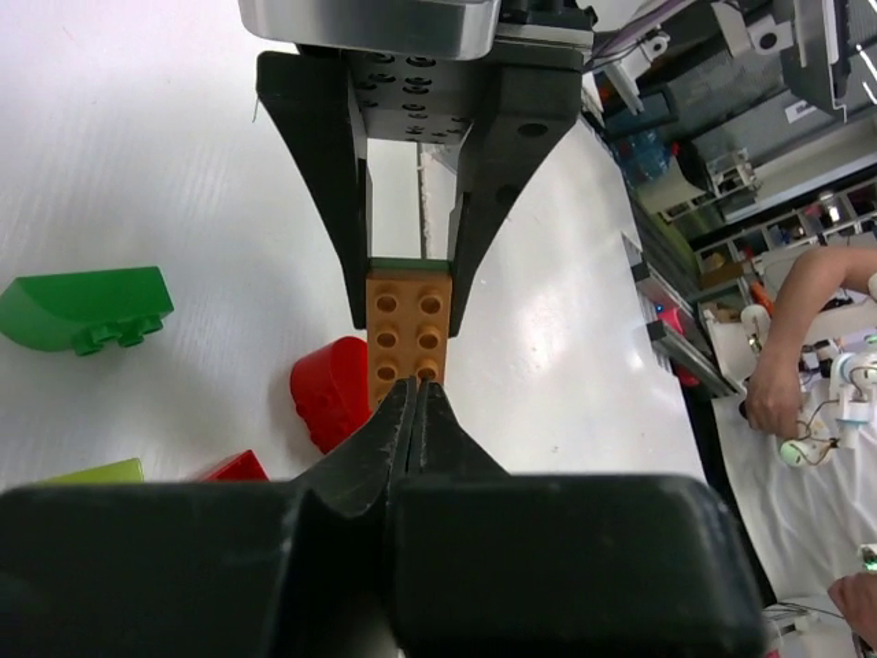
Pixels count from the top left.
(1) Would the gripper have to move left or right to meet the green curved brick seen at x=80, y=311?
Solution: left
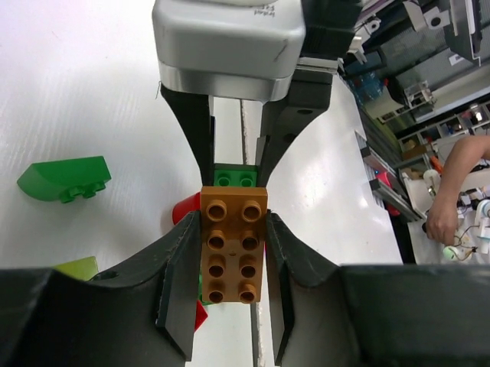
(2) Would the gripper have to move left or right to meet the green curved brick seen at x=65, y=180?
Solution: left
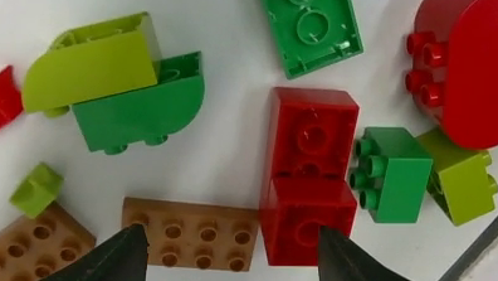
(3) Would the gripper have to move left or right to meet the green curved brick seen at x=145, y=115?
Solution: left
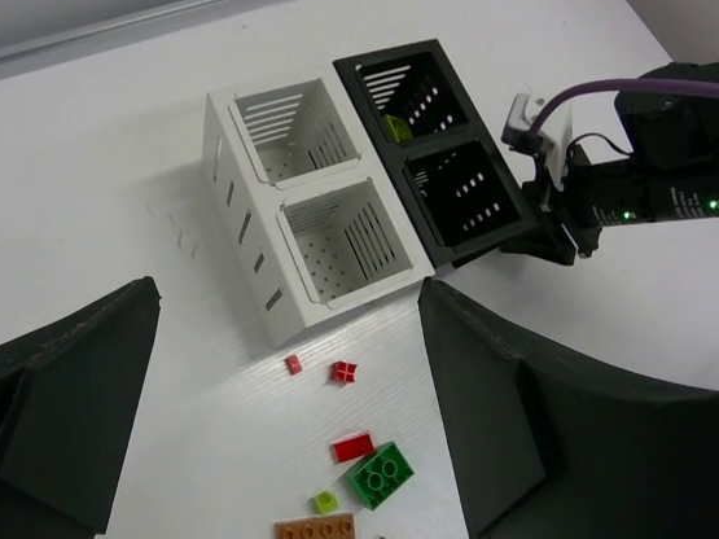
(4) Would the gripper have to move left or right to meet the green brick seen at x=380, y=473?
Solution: right
